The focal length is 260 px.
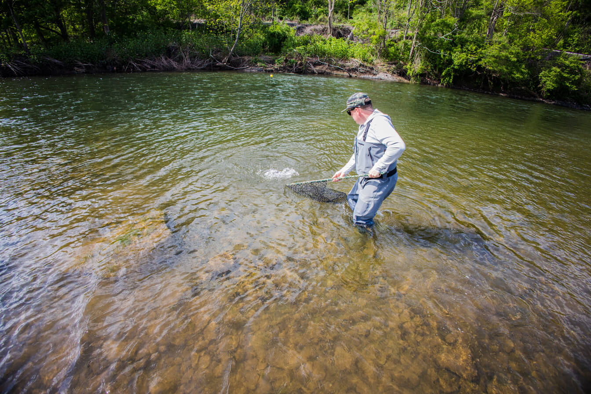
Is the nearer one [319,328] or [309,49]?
[319,328]

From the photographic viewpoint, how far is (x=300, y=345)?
2.77 m

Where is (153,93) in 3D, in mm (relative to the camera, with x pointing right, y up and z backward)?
(-8322, 6051, -15086)

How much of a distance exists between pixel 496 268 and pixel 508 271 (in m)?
0.15

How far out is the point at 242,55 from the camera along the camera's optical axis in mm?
30125

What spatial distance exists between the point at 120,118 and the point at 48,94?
25.1ft

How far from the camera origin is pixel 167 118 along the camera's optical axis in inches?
420

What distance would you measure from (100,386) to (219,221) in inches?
108

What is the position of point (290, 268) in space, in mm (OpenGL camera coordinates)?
(-75, -1049, -3799)

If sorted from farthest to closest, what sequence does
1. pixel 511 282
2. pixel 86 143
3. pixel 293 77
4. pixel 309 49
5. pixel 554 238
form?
pixel 309 49, pixel 293 77, pixel 86 143, pixel 554 238, pixel 511 282

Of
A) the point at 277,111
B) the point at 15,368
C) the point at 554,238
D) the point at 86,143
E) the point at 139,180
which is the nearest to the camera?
the point at 15,368

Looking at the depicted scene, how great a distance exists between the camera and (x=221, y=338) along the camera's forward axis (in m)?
2.81

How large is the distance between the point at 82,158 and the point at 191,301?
622 centimetres

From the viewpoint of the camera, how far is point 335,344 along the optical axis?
279 centimetres

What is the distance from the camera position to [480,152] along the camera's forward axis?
29.6 feet

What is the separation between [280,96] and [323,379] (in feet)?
53.3

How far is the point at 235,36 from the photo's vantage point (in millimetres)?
31344

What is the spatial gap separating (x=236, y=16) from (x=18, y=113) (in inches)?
1018

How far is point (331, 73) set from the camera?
29422mm

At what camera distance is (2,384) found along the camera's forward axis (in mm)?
2369

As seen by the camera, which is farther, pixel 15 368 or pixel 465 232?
pixel 465 232

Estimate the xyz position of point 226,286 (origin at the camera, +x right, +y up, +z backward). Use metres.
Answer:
(-0.93, -1.21, -3.46)

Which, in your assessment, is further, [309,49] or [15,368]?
[309,49]
